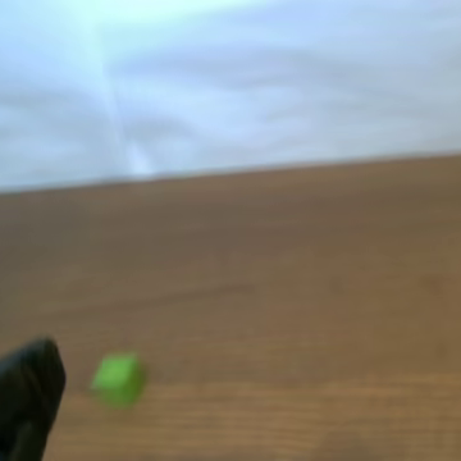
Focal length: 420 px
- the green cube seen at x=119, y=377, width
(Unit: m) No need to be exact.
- 0.04 m
